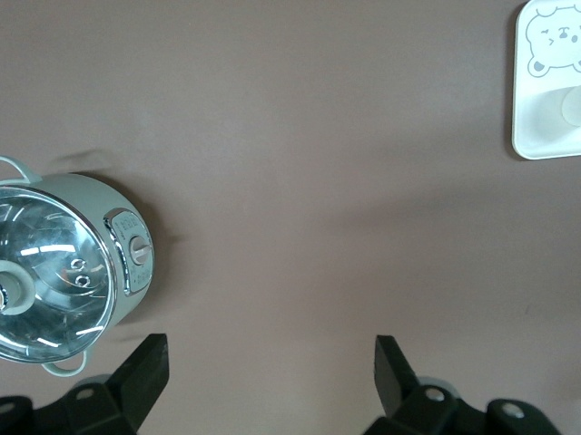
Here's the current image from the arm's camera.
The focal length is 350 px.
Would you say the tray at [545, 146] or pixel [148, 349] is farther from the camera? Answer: The tray at [545, 146].
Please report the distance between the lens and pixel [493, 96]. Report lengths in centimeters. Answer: 51 cm.
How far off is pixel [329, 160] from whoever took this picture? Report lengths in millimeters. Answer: 538 mm.
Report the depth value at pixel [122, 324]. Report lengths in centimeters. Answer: 61 cm.
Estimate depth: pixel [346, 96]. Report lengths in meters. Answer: 0.52 m.
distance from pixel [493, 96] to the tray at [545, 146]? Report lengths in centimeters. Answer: 11 cm.
